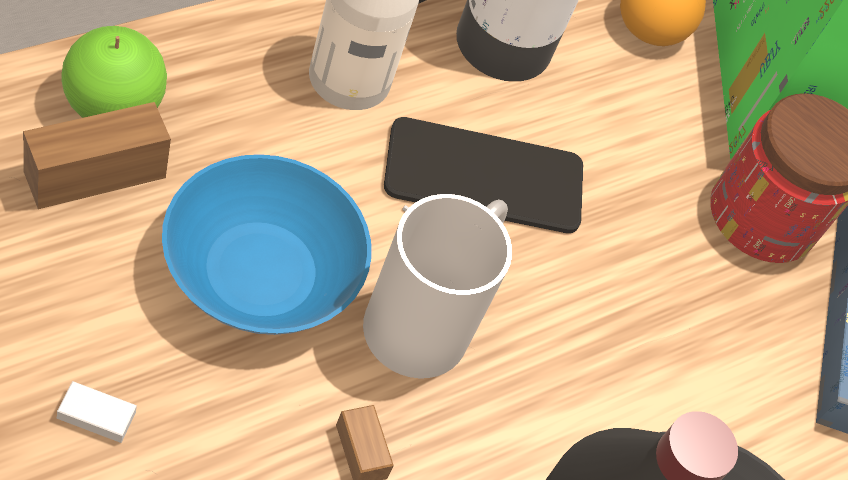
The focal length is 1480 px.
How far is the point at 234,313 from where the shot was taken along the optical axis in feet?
3.09

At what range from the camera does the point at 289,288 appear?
0.96m

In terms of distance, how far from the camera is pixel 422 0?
1128 mm

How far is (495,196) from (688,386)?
0.19 meters

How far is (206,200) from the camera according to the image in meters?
0.97

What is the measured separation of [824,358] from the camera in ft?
3.38

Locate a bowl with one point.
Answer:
(266, 244)

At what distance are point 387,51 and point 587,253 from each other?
0.20 meters

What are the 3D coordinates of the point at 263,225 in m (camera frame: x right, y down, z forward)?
(-0.107, -0.010, 0.986)

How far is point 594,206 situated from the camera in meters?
1.06

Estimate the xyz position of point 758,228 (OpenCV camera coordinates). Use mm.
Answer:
(235, -8, 1037)

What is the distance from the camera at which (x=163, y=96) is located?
99.5 cm

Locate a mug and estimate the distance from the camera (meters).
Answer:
(449, 257), 0.955 meters

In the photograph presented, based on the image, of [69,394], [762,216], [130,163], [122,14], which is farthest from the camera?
[122,14]

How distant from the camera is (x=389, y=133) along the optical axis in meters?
1.06

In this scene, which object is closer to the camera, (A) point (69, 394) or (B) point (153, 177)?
(A) point (69, 394)

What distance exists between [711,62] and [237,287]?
1.443ft

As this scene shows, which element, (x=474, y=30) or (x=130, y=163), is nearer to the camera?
(x=130, y=163)

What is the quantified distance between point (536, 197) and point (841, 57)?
0.23 meters
